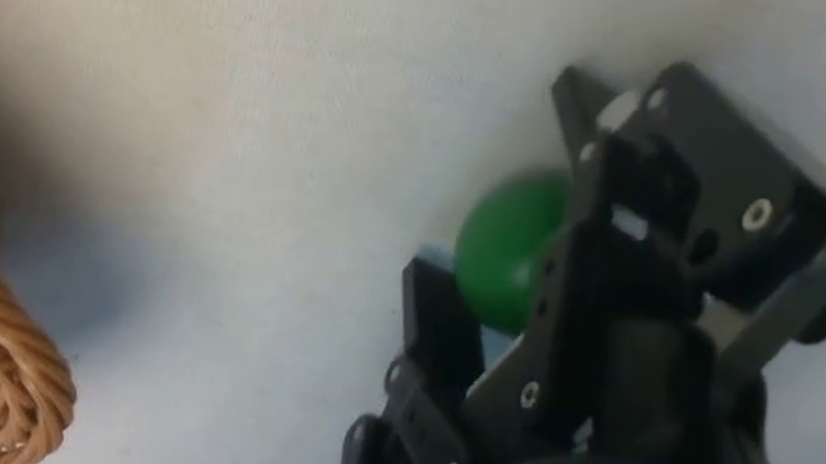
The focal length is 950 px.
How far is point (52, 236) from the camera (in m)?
0.265
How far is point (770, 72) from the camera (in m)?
0.246
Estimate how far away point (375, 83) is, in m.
0.240
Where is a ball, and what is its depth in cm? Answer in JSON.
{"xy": [502, 261], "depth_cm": 24.6}
